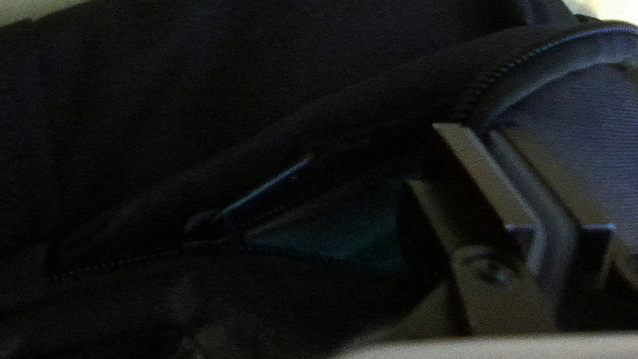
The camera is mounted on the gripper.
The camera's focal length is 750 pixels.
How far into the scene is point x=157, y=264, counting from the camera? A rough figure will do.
around 19cm
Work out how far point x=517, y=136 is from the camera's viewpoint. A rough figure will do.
around 15cm
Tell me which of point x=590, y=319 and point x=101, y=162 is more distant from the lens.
point x=101, y=162
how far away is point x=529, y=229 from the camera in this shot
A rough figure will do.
around 13cm
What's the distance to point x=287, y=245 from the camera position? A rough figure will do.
around 19cm
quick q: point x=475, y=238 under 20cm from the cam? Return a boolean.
true
